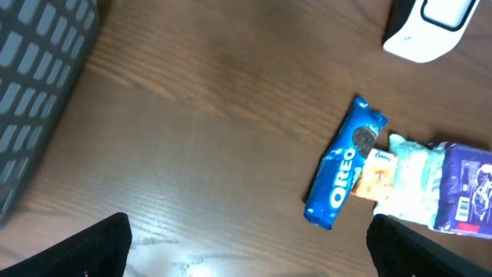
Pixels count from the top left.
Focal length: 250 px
Measured at the fingertips, my distance to the Oreo pack at 344,163 is 288 mm.
